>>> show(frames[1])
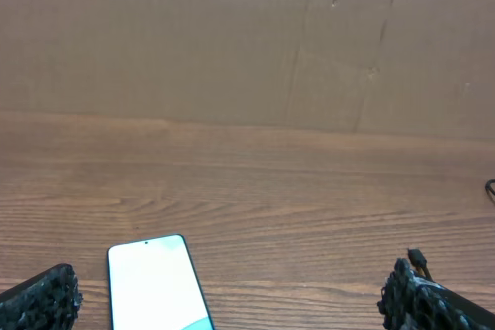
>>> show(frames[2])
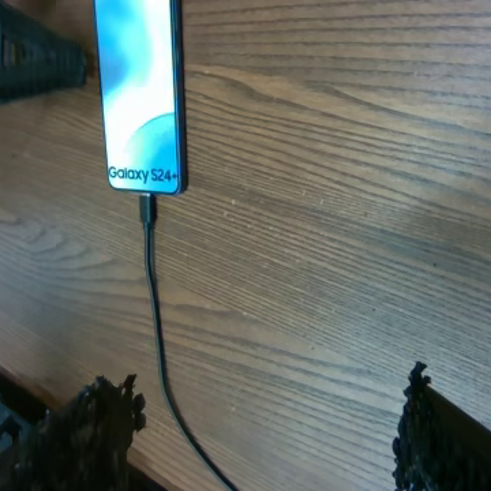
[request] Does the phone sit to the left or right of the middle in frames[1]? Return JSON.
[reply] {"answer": "left"}
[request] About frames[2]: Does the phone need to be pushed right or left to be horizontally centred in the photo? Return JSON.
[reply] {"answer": "right"}
